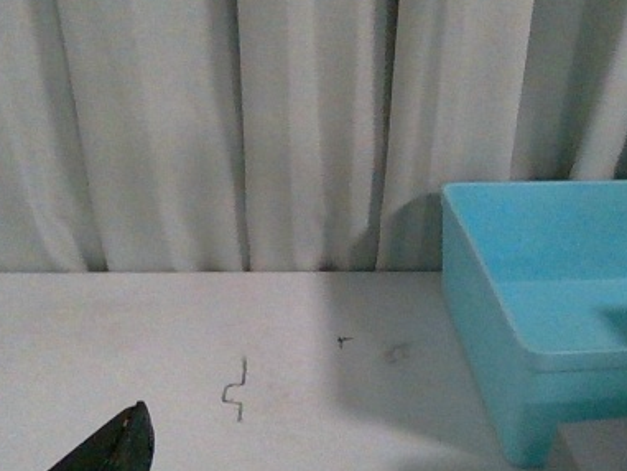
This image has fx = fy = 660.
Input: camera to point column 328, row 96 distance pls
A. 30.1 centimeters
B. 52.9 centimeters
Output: B.
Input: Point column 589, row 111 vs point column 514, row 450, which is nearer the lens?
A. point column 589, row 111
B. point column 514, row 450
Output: B.
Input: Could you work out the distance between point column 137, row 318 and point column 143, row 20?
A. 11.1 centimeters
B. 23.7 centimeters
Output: B.
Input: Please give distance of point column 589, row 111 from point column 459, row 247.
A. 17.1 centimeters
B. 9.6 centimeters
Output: A.
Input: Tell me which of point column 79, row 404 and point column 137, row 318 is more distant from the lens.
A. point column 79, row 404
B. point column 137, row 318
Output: B.
